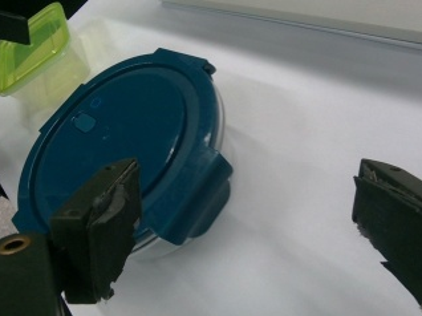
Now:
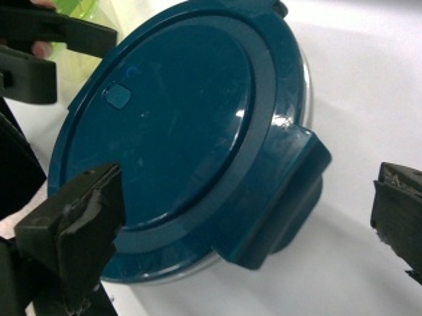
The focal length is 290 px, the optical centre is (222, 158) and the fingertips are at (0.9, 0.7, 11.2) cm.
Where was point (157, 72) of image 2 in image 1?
[117, 106]
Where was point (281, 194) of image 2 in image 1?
[199, 190]
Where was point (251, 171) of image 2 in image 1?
[179, 177]
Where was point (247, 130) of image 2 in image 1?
[178, 150]
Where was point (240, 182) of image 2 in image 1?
[172, 185]
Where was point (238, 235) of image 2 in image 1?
[167, 216]
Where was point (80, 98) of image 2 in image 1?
[51, 123]
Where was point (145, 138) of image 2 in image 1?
[106, 155]
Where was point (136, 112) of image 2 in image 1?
[99, 135]
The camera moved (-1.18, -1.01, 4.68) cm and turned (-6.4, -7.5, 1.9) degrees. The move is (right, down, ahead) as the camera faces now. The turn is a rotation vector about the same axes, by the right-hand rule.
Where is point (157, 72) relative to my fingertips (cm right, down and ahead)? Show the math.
Match in image 1: (117, 106)
Lens distortion: small
With the camera's turn undone = (117, 106) rotated by (6.4, 7.5, -1.9) degrees = (154, 77)
Shift in y = 77 - 72 = 5 px, too small to triangulate
Depth by eye: about 14.4 cm
Right of the camera = (x - centre x) * depth / focal length = (157 - 222) * 14.4 / 290 = -3.2 cm
Down from the camera = (y - centre y) * depth / focal length = (72 - 158) * 14.4 / 290 = -4.3 cm
From the fingertips = (right, down, depth) - fingertips = (-3.2, -4.3, 14.4) - (0.9, 0.7, 11.2) = (-4.1, -5.0, 3.2) cm
Between the fingers? no
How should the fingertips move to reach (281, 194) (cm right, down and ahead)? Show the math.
Match in image 1: (199, 190)
Lens distortion: small
With the camera's turn undone = (199, 190) rotated by (6.4, 7.5, -1.9) degrees = (238, 158)
Shift in x = 238 - 281 = -43 px
Pixels from centre = 238 - 222 = 16 px
Depth = (focal length * move right - pixels from centre * move ahead) / shift = (290 * (-1.18) - 16 * 4.68) / (-43) = (-342.2 - 74.88) / (-43) = -417.08 / (-43) = 9.7 cm
Right of the camera = (x - centre x) * depth / focal length = (281 - 222) * 9.7 / 290 = 2.0 cm
Down from the camera = (y - centre y) * depth / focal length = (194 - 158) * 9.7 / 290 = 1.2 cm
From the fingertips = (right, down, depth) - fingertips = (2.0, 1.2, 9.7) - (0.9, 0.7, 11.2) = (1.1, 0.5, -1.5) cm
Between the fingers? yes
